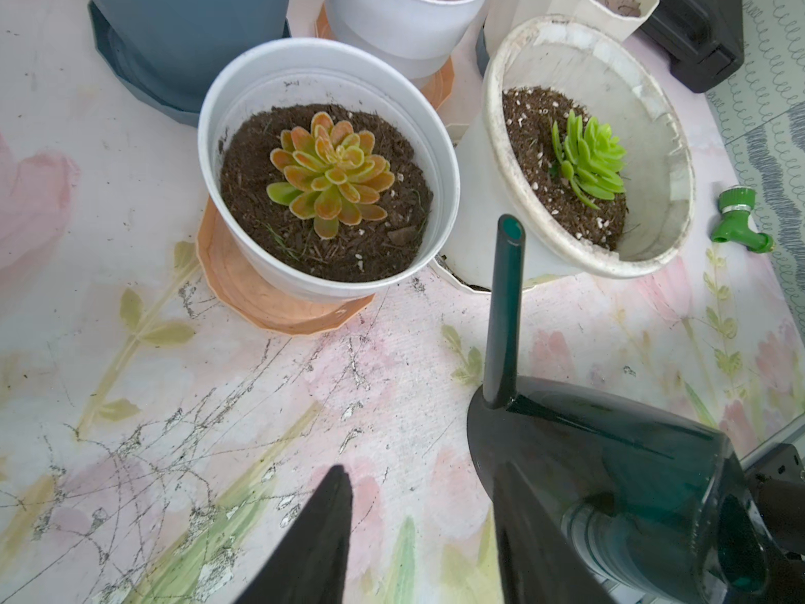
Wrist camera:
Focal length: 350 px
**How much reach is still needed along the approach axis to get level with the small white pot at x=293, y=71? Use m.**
Around 0.156 meters forward.

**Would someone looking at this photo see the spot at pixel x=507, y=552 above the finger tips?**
No.

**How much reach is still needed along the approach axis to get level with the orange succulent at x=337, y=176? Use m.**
Around 0.116 meters forward.

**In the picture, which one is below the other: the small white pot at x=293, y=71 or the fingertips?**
The fingertips appear below the small white pot at x=293, y=71 in the picture.

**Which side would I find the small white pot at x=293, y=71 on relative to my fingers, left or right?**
Should be left.

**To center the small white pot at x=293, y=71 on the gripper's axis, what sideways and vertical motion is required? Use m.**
Move 0.070 meters left and 0.100 meters up.

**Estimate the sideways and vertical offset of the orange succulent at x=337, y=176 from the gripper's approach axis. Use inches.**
It's 1.7 inches left and 2.2 inches up.

